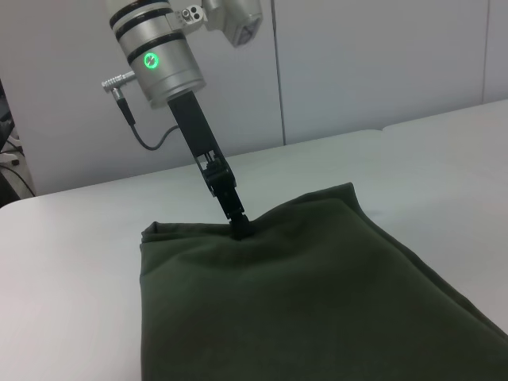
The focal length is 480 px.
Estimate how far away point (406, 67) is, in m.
0.83
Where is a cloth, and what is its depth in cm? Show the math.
Pixel: (320, 298)
Edges: (140, 282), (446, 282)
Apparent span = 446 − 140 = 306 px
True span ≈ 26.2 cm
Distance = focal length × true span / apparent span = 480 × 26.2 / 306 = 41.1 cm
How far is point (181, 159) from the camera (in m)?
0.78
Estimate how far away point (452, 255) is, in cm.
42.6
